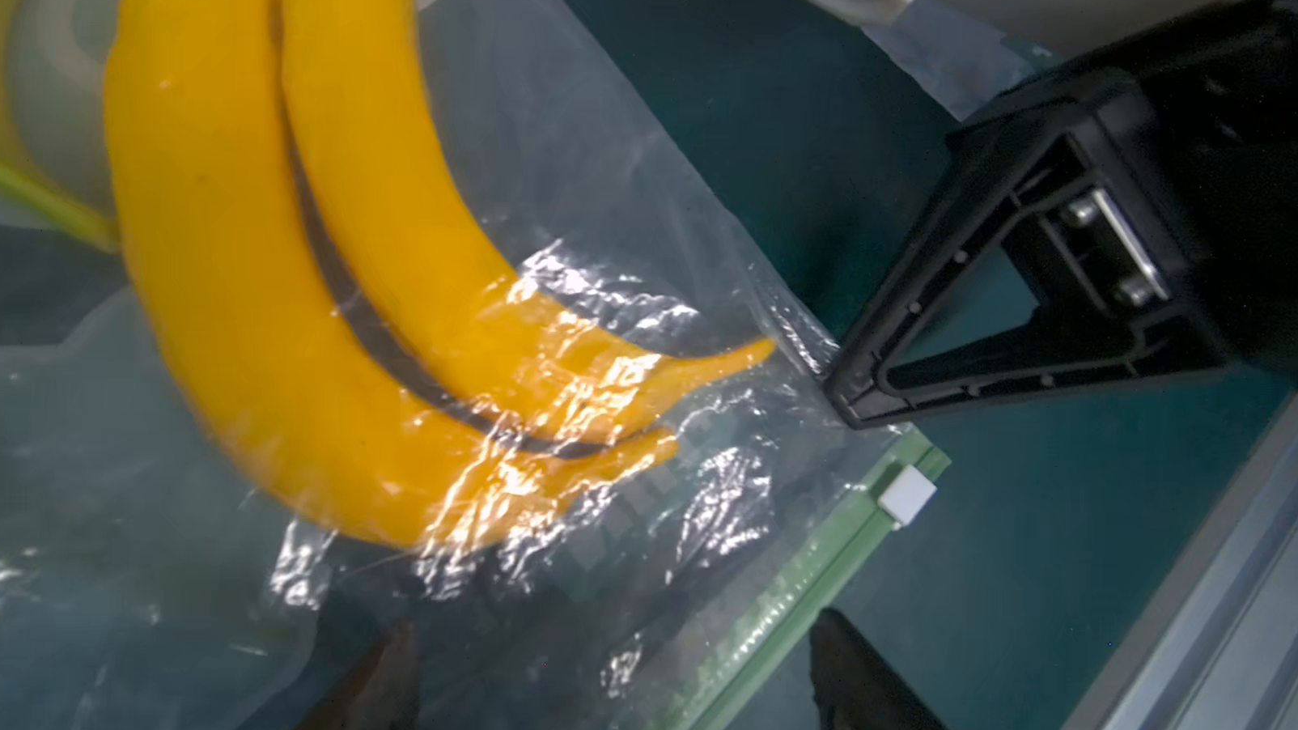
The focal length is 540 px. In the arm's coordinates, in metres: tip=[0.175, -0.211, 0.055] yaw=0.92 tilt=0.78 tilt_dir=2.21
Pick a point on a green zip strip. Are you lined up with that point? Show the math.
Green zip strip: pixel (725, 682)
Spot straight below the gripper: (575, 558)
Gap right in the image ≈ 0.039 m
Gap up in the image ≈ -0.030 m
Image right, in the arm's axes = (cos(yaw), sin(yaw)) = (cos(0.92), sin(0.92)) = (0.606, 0.796)
Image up, in the arm's axes = (-sin(yaw), cos(yaw)) = (-0.796, 0.606)
Move = gap right * image right + gap up * image up = 0.039 * (0.606, 0.796) + (-0.030) * (-0.796, 0.606) = (0.048, 0.013) m
Target = tip + move = (0.175, -0.211) + (0.048, 0.013) = (0.223, -0.198) m
Length of the move = sqrt(0.048^2 + 0.013^2) = 0.050 m
Lined up (within 0.02 m)? 0.050 >= 0.02, so no
